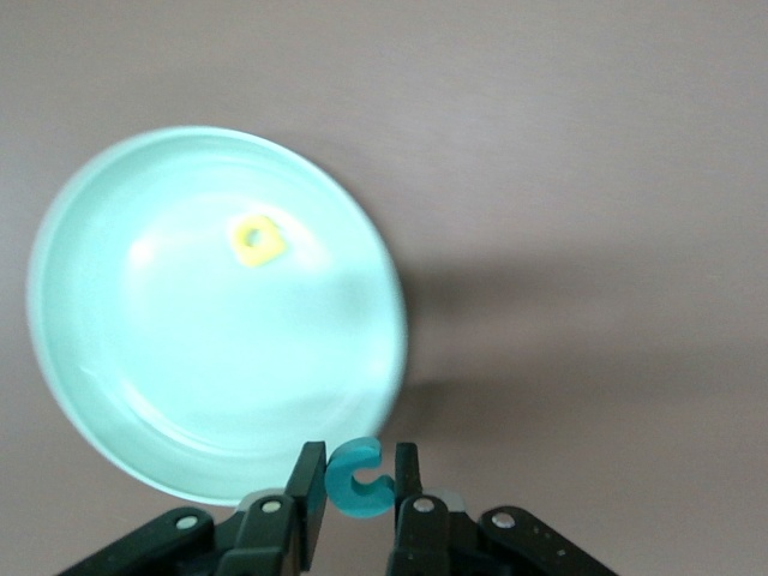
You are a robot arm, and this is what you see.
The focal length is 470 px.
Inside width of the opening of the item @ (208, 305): 18.4 centimetres
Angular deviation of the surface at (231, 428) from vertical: 86 degrees
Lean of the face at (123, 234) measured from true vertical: 72 degrees
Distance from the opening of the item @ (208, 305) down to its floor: 1.8 centimetres
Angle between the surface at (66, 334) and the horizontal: 31 degrees
